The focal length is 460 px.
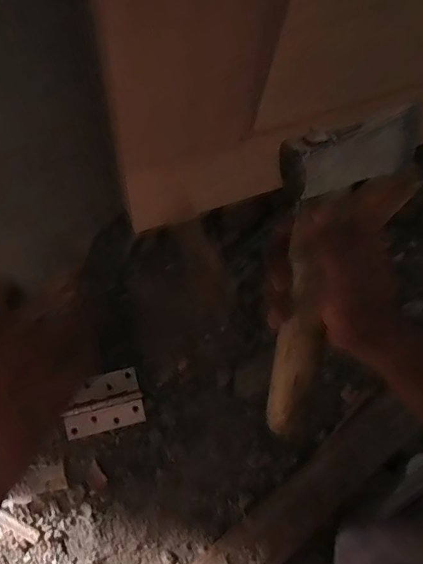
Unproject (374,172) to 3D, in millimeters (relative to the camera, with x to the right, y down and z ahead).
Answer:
(99, -66, 284)

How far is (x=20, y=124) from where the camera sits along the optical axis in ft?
1.69

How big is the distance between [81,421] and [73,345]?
9.6 cm

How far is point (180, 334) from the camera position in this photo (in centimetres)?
61.3

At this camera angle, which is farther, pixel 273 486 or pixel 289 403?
pixel 273 486

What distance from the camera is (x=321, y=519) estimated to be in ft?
1.73

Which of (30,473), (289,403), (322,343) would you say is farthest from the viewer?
(30,473)

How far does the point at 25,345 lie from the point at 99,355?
0.09 meters

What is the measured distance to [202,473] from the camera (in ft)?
1.90

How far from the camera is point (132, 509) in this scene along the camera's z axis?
563 millimetres

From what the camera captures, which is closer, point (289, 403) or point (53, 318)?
point (289, 403)

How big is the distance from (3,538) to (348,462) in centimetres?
42.7

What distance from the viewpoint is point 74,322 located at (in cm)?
58.5

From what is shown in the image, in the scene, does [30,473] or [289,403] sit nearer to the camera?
[289,403]

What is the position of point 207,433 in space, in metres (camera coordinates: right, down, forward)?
(-0.005, 0.197, 0.590)

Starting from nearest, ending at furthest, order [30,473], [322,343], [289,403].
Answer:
[322,343], [289,403], [30,473]

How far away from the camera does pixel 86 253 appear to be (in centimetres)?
58.8

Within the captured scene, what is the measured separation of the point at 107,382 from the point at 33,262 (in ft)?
0.58

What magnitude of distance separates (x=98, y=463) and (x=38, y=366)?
0.14 metres

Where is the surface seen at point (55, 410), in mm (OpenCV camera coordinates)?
(-195, 161, 562)

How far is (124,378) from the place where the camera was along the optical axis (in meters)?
0.59

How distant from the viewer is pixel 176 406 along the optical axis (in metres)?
0.59

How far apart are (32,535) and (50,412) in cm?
14.9
